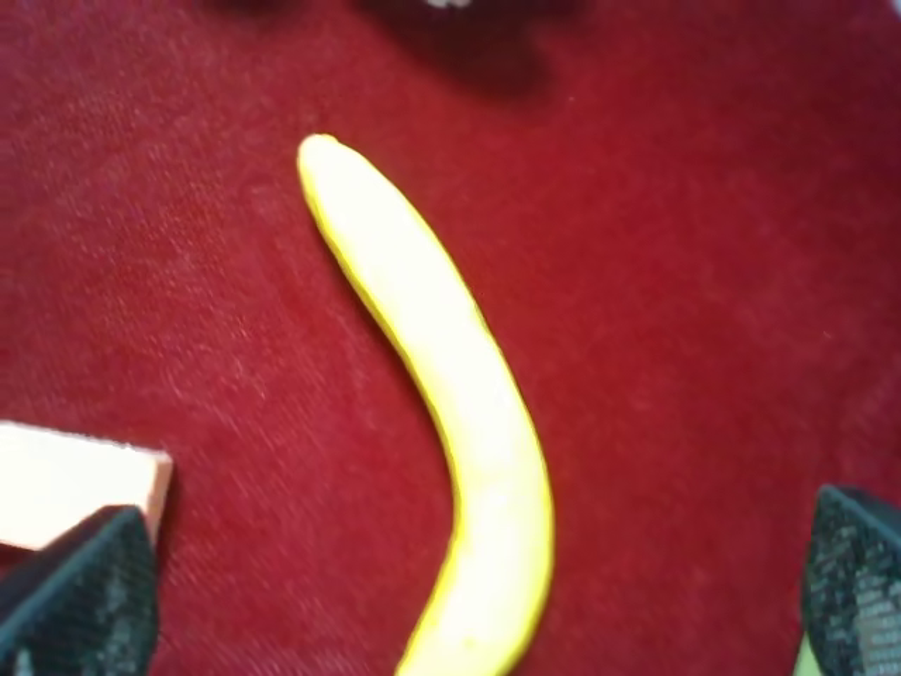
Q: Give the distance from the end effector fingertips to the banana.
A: Close to 16.1 cm.
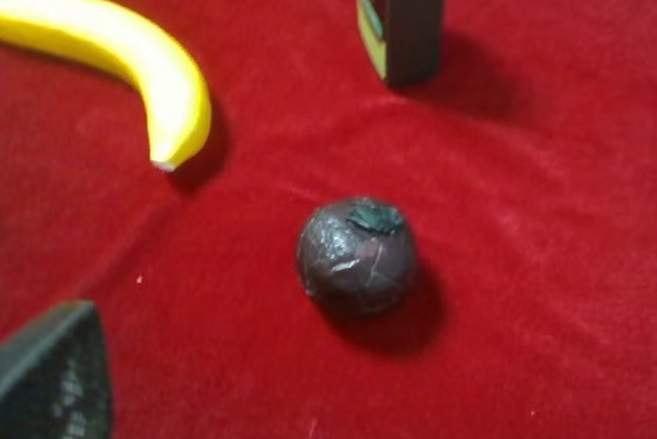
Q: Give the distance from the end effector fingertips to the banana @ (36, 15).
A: Close to 43.2 cm.
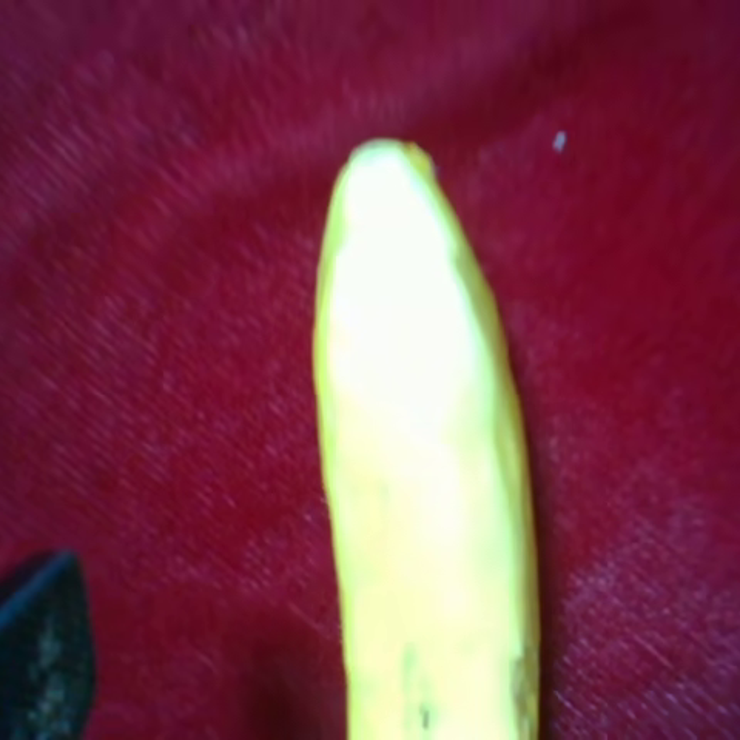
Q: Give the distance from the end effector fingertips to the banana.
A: Close to 3.0 cm.
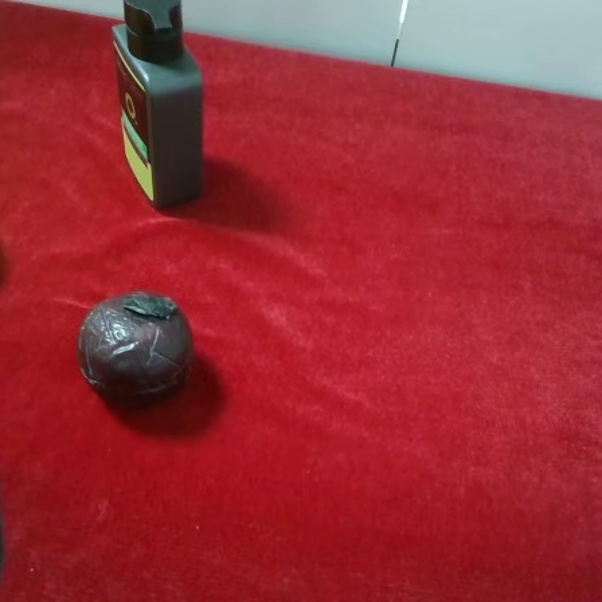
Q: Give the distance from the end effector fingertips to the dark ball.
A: Close to 28.1 cm.
